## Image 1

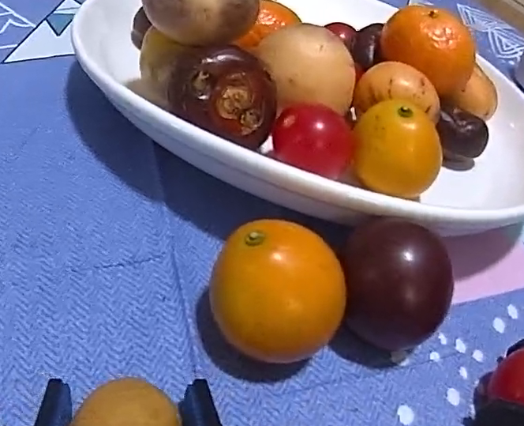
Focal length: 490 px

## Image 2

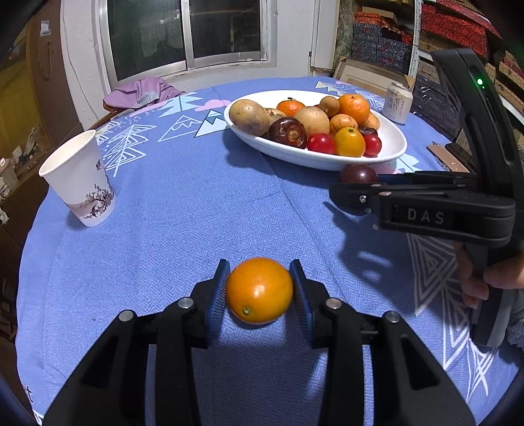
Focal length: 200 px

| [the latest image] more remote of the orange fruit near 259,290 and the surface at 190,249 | the surface at 190,249 |
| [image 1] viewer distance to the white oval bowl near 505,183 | 224 millimetres |
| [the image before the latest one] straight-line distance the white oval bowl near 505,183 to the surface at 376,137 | 96 millimetres |
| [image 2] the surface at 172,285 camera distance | 126 millimetres |
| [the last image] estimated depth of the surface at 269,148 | 182 millimetres |
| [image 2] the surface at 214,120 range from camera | 308 millimetres |
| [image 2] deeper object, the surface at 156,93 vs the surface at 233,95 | the surface at 156,93 |
